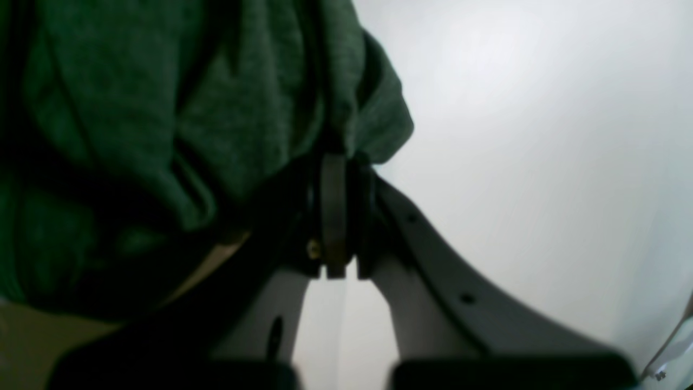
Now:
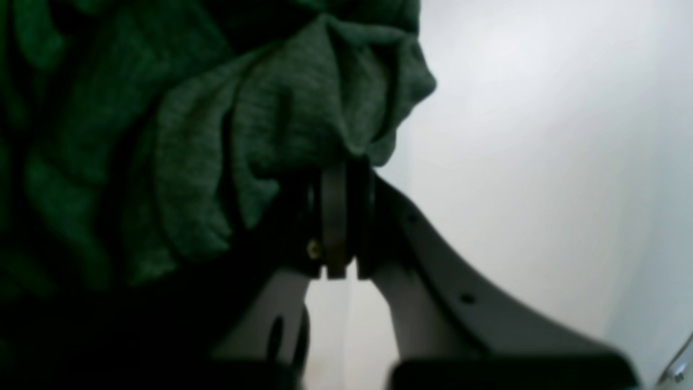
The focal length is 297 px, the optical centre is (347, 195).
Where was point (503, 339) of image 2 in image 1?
on the gripper
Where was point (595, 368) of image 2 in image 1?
on the gripper
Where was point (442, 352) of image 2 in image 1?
on the gripper
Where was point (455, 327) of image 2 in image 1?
on the gripper
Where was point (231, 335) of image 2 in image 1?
on the gripper
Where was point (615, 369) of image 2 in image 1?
on the gripper
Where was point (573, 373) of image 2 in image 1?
on the gripper
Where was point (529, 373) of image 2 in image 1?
on the gripper
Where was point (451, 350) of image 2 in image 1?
on the gripper
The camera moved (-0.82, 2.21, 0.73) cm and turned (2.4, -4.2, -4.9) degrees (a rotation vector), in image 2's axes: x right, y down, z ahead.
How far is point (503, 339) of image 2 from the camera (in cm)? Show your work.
Same point in image 1: it moves with the camera, so can't triangulate
Estimated depth ≈ 4.8 cm
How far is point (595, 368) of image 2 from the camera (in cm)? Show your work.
Same point in image 1: it moves with the camera, so can't triangulate
Estimated depth ≈ 3.7 cm
